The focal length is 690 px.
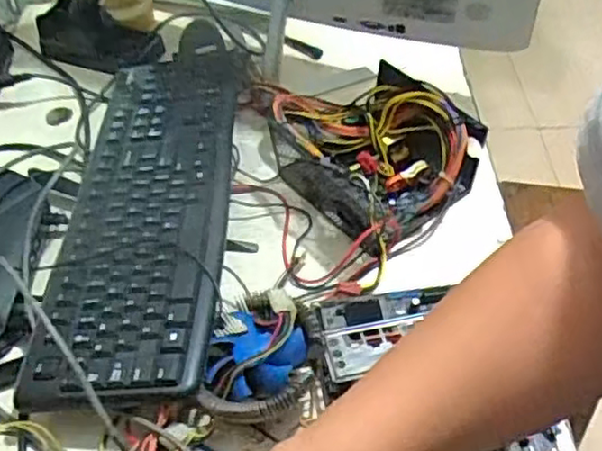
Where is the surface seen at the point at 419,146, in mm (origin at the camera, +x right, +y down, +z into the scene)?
(122, -82, 717)

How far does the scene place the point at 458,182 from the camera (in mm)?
704

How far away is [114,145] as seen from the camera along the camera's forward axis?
69.0 centimetres

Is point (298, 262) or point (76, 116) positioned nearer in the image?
point (298, 262)

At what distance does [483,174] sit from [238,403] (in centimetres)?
34.8

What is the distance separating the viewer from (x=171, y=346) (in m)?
0.53

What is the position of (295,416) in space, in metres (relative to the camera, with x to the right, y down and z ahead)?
(-0.005, 0.152, 0.548)

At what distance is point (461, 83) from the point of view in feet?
2.81

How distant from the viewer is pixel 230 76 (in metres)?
0.79

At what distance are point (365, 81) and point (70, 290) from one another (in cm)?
44.1

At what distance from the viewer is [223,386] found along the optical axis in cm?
52.9

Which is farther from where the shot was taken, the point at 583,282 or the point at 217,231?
the point at 217,231

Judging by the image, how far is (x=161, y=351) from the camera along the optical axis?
532mm

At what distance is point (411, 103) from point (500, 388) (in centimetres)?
39.2

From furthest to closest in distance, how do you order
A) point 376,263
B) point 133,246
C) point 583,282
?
point 376,263
point 133,246
point 583,282

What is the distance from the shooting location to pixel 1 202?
0.65 m

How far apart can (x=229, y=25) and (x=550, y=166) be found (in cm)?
150.6

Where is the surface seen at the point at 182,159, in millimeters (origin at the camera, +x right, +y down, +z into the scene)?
(-116, -64, 674)

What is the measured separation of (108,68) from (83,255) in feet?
0.94

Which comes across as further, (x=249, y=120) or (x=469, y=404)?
(x=249, y=120)

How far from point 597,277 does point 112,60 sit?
0.61 meters

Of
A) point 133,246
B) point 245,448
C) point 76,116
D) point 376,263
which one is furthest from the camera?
point 76,116

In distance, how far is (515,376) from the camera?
35.8 centimetres
